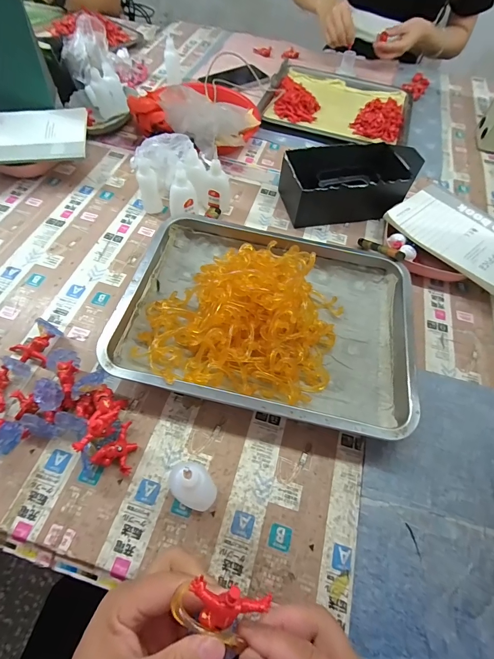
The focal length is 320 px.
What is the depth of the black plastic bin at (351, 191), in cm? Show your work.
Edges: (277, 186), (419, 173)
Real size ≈ 22.9 cm
Size in pixels = √((419 − 277)² + (186 − 173)²) = 143 px
Distance = focal length × real size / size in pixels = 320 × 22.9 / 143 = 51.2 cm
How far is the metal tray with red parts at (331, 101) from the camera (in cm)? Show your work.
Edges: (264, 94), (409, 126)
Real size ≈ 32.5 cm
Size in pixels = √((409 − 264)² + (126 − 94)²) = 148 px
Distance = focal length × real size / size in pixels = 320 × 32.5 / 148 = 70.3 cm
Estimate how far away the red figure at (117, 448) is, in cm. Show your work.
Edges: (130, 421), (92, 464)
Real size ≈ 5.7 cm
Size in pixels = √((130 − 92)² + (464 − 421)²) = 57 px
Distance = focal length × real size / size in pixels = 320 × 5.7 / 57 = 32.0 cm
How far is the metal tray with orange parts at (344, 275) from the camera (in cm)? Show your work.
Edges: (98, 338), (419, 413)
Real size ≈ 39.7 cm
Size in pixels = √((419 − 98)² + (413 − 338)²) = 330 px
Distance = focal length × real size / size in pixels = 320 × 39.7 / 330 = 38.5 cm
